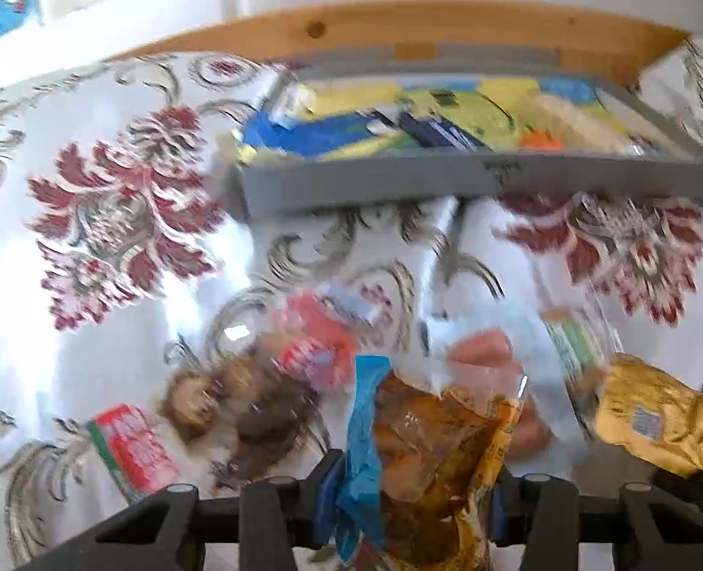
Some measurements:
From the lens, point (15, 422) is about 17.5 cm away.
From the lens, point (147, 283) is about 26.5 cm away.
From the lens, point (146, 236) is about 28.3 cm away.
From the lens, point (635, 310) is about 23.1 cm away.
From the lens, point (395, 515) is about 10.9 cm away.
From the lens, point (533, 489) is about 9.2 cm away.
